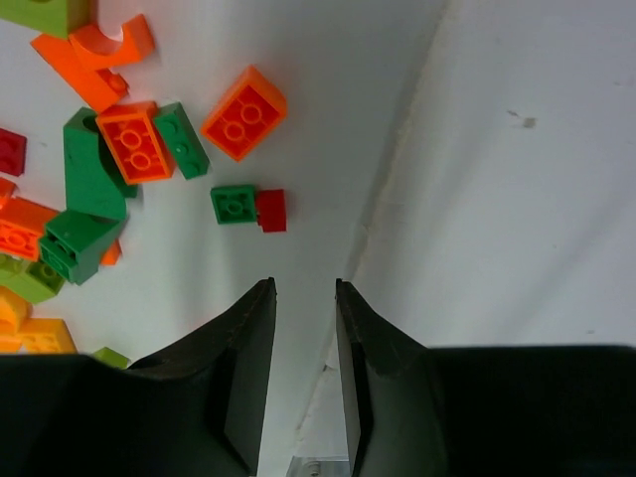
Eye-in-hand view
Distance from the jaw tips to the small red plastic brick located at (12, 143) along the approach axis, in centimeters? about 2.7 cm
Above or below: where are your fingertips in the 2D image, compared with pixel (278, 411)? above
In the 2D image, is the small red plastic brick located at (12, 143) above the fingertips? yes
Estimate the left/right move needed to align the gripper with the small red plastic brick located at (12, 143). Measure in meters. 0.097 m to the left
